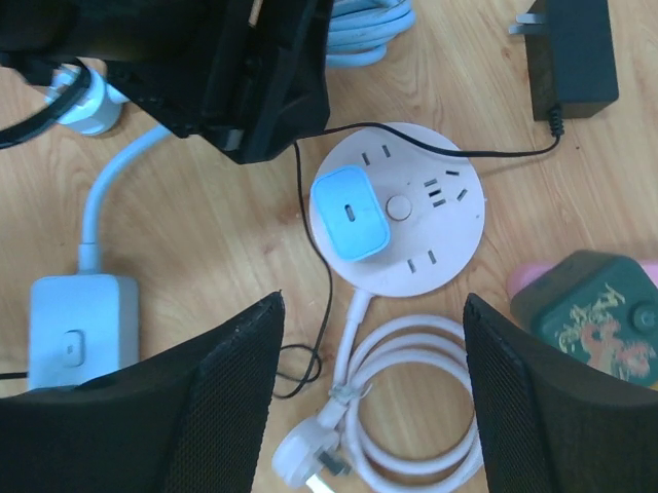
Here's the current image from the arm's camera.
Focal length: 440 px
1. If the wrist rolled 180 degrees so the camera is upside down, would the round socket hub near (442, 221) show up to the left or right of the black adapter near (574, 51)?
right
2. In a top-to-bottom list of what's in the photo, would the round socket hub near (442, 221) be placed ahead of the black adapter near (574, 51)?
no
3. Which would a vertical shutter slit moving right-to-left across the frame expose first, the blue charger near (350, 214) or the black adapter near (574, 51)?
the black adapter
4. Does the right half of the photo contain less or more of the round socket hub near (442, 221) than the left half?
more
